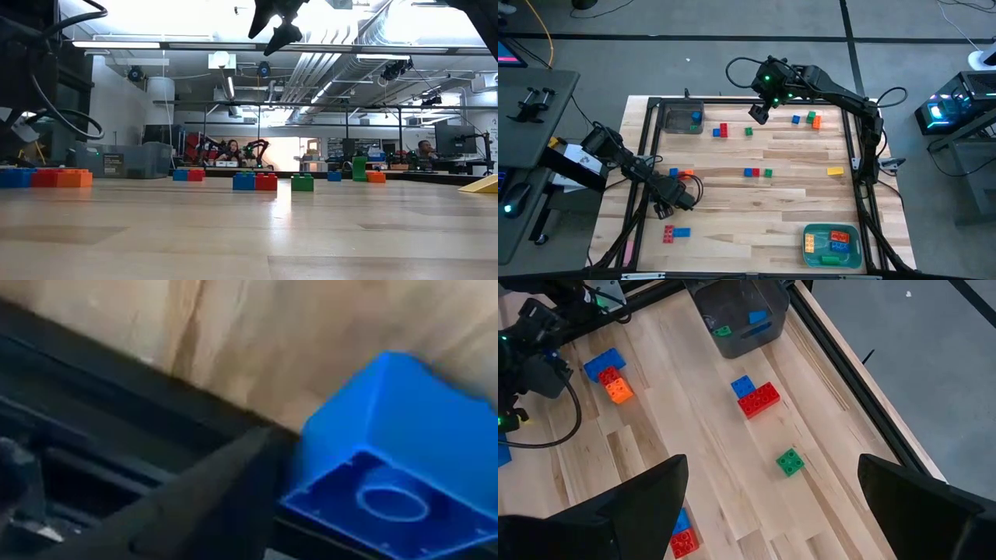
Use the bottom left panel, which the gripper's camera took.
Q1. Does the spot at pixel column 346, row 297 appear deeper in the image than the spot at pixel column 303, row 501? Write 1 for yes and 0 for no.
A1. 0

Q2. the depth at the spot at pixel column 316, row 457 in centimetres? Roughly is fine. Just the number.
A2. 10

Q3. I want to know how far the spot at pixel column 346, row 297 is from the spot at pixel column 303, row 501. Measure in centimetres. Roughly is fine. Just the number.
A3. 4

Q4. depth check: the spot at pixel column 428, row 310 beyond the spot at pixel column 159, row 355? Write 1 for yes and 0 for no.
A4. 0

Q5. Tell me the distance between the spot at pixel column 285, row 350 and the spot at pixel column 316, row 457. Measure in centimetres. Roughly is fine. Just the number.
A5. 2

Q6. How far off is the spot at pixel column 285, row 350 from whoever took this picture in centimetres? Roughly is fine. Just the number.
A6. 11

